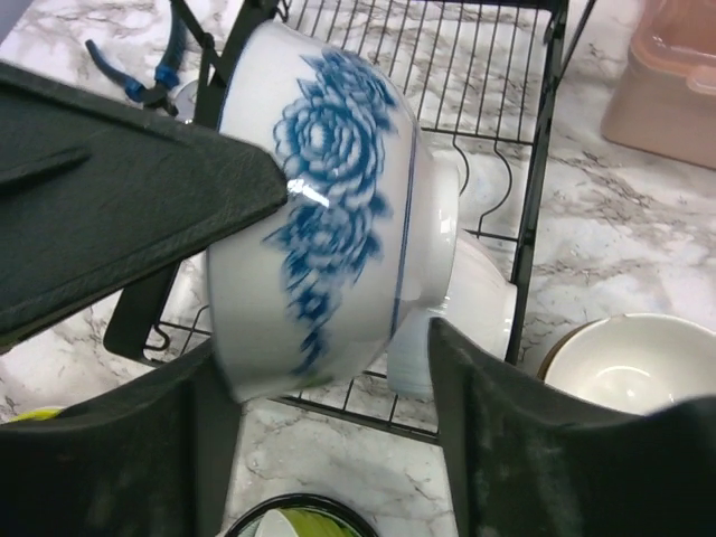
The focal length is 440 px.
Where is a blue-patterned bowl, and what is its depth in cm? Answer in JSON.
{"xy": [314, 285], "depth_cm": 9.2}
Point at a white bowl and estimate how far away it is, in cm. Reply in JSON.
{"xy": [640, 363], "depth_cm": 28.9}
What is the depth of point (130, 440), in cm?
7.0
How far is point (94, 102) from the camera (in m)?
0.077
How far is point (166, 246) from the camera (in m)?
0.081
